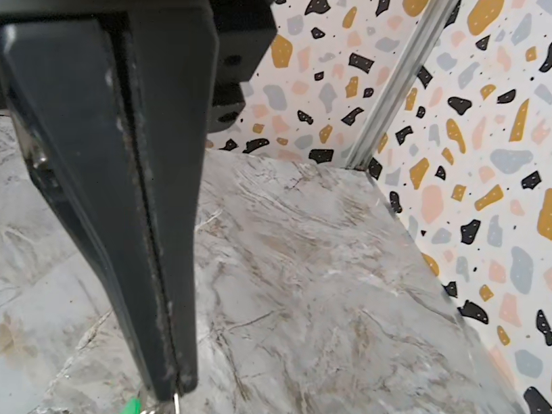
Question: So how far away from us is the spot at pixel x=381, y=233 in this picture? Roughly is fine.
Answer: 80cm

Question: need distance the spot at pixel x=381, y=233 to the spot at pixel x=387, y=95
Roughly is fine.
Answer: 27cm

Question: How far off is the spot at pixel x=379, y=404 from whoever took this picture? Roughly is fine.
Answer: 53cm

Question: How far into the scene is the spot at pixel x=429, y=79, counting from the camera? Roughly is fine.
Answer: 86cm

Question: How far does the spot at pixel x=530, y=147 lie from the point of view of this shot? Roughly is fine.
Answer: 67cm

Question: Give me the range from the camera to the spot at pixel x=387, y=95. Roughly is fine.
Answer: 90cm

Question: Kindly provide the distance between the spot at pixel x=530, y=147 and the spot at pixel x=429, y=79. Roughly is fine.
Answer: 24cm

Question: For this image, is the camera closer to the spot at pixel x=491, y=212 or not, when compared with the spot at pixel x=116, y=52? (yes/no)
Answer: No

